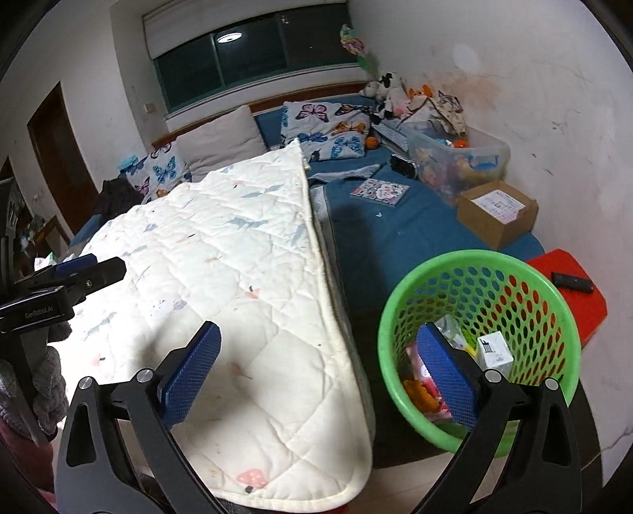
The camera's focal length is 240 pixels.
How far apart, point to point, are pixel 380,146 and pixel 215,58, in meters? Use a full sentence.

Measured point to point, pixel 380,146 and pixel 215,58 are 1.90 m apart.

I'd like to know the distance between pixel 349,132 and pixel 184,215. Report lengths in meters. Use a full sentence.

The real-world distance between pixel 349,132 and pixel 184,215 is approximately 1.25 m.

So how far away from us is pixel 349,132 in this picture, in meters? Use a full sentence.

As far as I can tell, pixel 349,132 is 1.40 m from the camera.

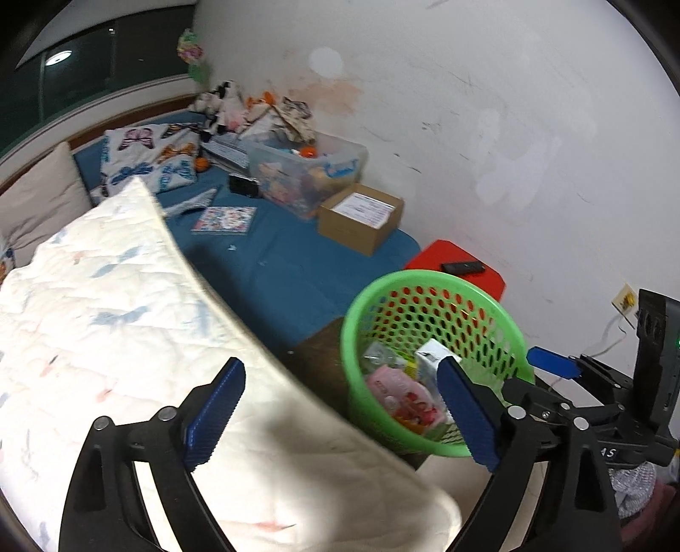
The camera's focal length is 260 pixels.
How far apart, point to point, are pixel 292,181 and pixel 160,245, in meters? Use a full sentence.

Measured point to point, pixel 292,181 and pixel 160,245 are 0.63 m apart.

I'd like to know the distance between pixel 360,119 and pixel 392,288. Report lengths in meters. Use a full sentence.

The real-world distance between pixel 360,119 and pixel 392,288 is approximately 0.80 m.

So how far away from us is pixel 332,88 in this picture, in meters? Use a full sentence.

As far as I can tell, pixel 332,88 is 0.83 m from the camera.

